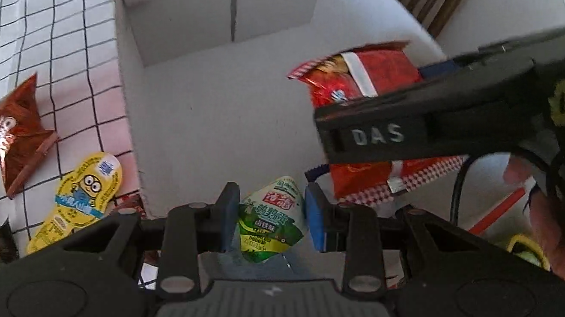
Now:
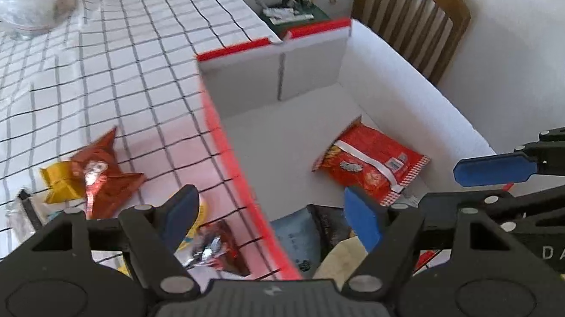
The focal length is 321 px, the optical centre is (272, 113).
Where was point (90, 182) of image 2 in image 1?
[0, 141]
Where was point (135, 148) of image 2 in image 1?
[59, 98]
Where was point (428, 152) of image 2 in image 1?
hidden
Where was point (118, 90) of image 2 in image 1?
[56, 30]
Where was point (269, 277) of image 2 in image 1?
hidden
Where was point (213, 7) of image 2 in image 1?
out of view
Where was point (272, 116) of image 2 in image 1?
[221, 61]
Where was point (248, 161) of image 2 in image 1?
[182, 117]
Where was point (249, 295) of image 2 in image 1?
on the gripper
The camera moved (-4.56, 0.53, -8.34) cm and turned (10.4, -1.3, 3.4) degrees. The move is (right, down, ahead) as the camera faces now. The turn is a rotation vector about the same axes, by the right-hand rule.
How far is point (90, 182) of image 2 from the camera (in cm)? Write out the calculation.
Same point in image 1: (0, 141)
Lens distortion: too large to triangulate
Depth ~ 28.6 cm
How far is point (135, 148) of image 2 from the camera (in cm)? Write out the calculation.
Same point in image 1: (59, 98)
Lens distortion: too large to triangulate
Depth ~ 36.9 cm
